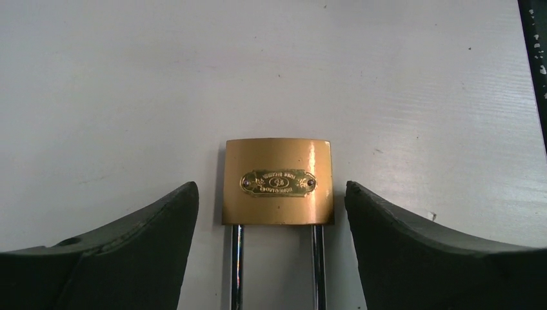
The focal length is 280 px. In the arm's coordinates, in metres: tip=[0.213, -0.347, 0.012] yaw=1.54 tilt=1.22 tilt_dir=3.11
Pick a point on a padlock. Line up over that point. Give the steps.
Padlock: at (278, 168)
Where the gripper would land: (272, 188)
Error right in the image ≈ 0.003 m
Error up in the image ≈ 0.008 m
Image right, in the arm's axes = (cos(yaw), sin(yaw)) = (cos(1.54), sin(1.54)) = (0.031, 1.000)
Image up, in the arm's axes = (-sin(yaw), cos(yaw)) = (-1.000, 0.031)
Move = error right × image right + error up × image up = 0.003 × (0.031, 1.000) + 0.008 × (-1.000, 0.031) = (-0.008, 0.003) m
New position = tip + move = (0.213, -0.347) + (-0.008, 0.003) = (0.205, -0.344) m
Length of the move = √((-0.008)² + 0.003²) = 0.009 m
Lined up before moving (within 0.02 m)? 0.009 < 0.02, so yes
